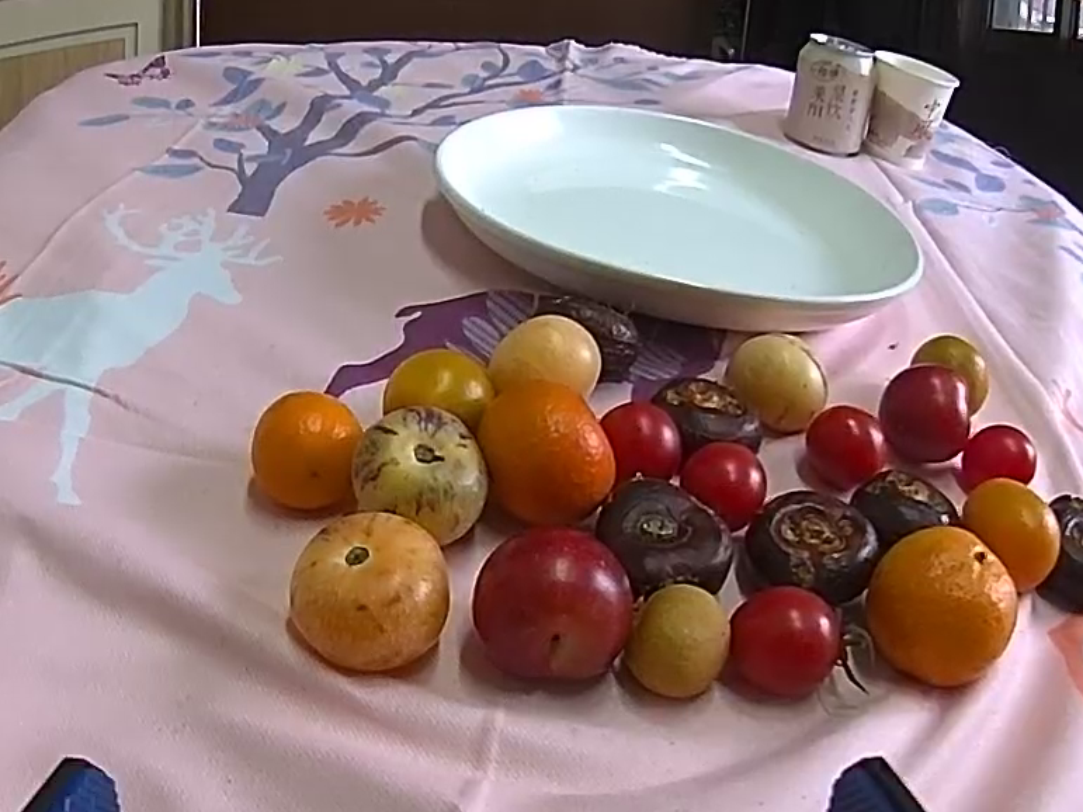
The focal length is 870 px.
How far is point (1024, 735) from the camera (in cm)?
20.7
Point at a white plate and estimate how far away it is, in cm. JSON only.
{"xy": [690, 221], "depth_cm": 45.0}
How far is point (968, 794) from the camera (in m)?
0.195
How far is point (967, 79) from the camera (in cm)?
115.4
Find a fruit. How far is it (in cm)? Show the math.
Pixel: (370, 594)
Endpoints: (370, 513), (370, 672)
Apparent span = 672 - 513 = 159 px
Physical span ~ 4.2 cm
Depth = focal length * physical span / apparent span = 870 * 4.2 / 159 = 23.0 cm
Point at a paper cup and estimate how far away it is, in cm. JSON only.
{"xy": [908, 87], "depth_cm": 55.6}
